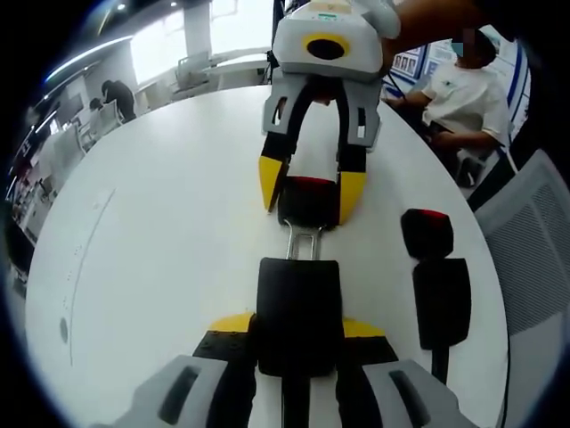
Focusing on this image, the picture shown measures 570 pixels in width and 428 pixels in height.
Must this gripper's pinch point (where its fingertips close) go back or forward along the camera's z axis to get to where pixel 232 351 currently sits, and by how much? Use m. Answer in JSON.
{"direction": "back", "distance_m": 0.050}

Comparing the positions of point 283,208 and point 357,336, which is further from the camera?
point 283,208

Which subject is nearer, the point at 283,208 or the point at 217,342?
the point at 217,342

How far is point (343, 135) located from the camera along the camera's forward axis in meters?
0.141

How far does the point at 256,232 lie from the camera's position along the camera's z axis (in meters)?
0.166

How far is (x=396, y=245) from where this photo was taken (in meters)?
0.160

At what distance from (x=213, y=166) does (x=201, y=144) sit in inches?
3.09

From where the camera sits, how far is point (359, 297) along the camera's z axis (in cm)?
13.4

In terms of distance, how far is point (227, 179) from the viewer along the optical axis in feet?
0.673

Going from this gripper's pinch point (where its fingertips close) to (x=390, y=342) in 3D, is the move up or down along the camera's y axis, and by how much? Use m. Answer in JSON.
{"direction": "down", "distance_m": 0.031}

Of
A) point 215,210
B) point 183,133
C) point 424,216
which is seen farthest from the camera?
point 183,133

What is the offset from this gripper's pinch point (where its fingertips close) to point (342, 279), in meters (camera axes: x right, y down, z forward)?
(0.036, -0.017, 0.027)

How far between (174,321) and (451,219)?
0.319 metres

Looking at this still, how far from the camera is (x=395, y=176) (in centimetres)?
21.6

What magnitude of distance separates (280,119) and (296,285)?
131 millimetres

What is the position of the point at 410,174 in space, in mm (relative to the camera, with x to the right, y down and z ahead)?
(165, -76, 221)

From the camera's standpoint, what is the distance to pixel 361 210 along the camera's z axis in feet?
0.596

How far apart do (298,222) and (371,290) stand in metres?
0.084

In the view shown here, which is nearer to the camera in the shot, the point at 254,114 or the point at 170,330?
the point at 170,330

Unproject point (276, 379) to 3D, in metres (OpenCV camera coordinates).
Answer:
(-0.011, 0.105, 0.099)

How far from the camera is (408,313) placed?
0.124 metres

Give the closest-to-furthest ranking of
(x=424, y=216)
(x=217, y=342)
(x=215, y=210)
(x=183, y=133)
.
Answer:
(x=217, y=342), (x=424, y=216), (x=215, y=210), (x=183, y=133)

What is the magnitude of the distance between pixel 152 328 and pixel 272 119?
0.692 ft

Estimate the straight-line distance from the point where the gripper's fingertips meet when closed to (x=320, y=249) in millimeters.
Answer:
62

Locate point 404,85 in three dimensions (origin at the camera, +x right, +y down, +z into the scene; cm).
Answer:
(135.8, -173.3, 148.0)

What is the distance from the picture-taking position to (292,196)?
6.31 inches

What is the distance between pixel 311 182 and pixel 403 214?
10.9 cm
